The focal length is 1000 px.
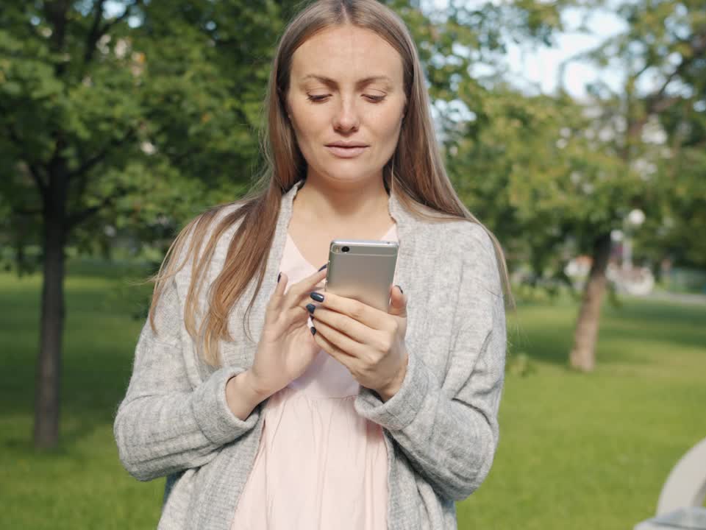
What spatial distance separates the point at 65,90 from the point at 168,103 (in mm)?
833

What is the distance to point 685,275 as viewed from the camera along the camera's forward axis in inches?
2568

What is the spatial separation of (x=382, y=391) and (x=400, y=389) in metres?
0.03

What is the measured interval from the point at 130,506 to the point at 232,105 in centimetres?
326

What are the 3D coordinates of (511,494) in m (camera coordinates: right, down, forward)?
(1.44, 2.08, 9.09)

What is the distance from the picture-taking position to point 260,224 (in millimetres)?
2002

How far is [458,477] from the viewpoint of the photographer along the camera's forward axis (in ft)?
5.83

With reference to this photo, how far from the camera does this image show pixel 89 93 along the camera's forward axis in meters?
7.47

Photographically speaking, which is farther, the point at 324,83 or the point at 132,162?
the point at 132,162

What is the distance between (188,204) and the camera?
24.4ft

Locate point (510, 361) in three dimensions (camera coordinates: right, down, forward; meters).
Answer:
(1.21, 0.74, 7.69)

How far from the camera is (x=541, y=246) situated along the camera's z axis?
46.6 ft

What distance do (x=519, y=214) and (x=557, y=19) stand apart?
251 inches

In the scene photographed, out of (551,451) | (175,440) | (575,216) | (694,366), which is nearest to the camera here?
(175,440)

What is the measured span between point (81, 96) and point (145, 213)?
1.00m

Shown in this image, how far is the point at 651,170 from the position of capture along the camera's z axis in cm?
1811

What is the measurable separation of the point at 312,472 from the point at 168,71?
6.38 m

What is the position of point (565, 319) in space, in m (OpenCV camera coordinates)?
(7.75, 2.00, 36.51)

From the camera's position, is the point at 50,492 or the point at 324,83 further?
the point at 50,492

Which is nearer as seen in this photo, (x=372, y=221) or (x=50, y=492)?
(x=372, y=221)

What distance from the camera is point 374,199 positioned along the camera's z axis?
2.07m

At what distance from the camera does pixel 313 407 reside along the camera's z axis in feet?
6.12

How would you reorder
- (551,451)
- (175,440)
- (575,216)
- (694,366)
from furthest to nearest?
1. (694,366)
2. (575,216)
3. (551,451)
4. (175,440)
